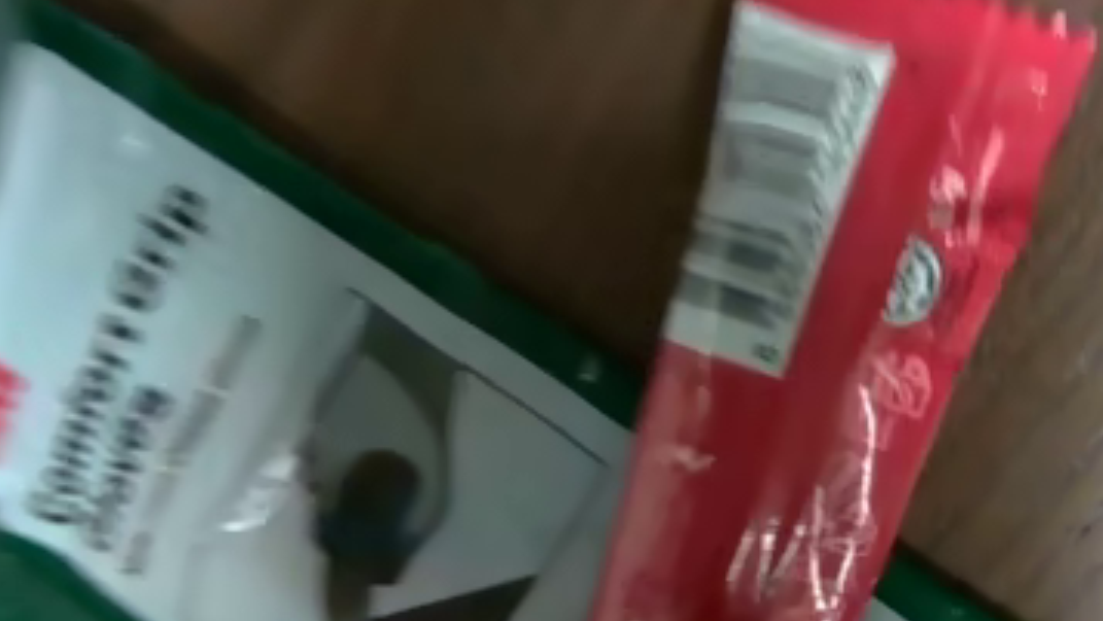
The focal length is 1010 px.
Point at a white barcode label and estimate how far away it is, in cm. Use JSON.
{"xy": [801, 72], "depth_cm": 9.3}
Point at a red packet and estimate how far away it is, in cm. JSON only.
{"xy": [897, 84], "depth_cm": 9.1}
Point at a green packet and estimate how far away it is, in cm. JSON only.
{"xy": [88, 347], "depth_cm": 12.4}
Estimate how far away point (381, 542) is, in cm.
11.7
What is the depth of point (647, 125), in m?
0.107
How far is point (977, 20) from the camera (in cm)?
9.1
